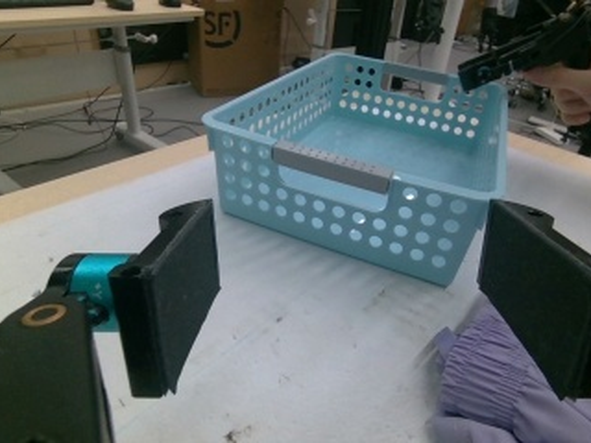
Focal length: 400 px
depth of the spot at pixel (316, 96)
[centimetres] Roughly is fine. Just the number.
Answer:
48
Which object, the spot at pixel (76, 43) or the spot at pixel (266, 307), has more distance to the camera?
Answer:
spot at pixel (76, 43)
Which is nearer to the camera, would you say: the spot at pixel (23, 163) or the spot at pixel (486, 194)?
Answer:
spot at pixel (486, 194)
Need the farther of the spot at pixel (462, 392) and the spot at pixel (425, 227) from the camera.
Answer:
spot at pixel (425, 227)
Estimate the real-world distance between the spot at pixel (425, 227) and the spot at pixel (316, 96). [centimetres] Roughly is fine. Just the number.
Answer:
27
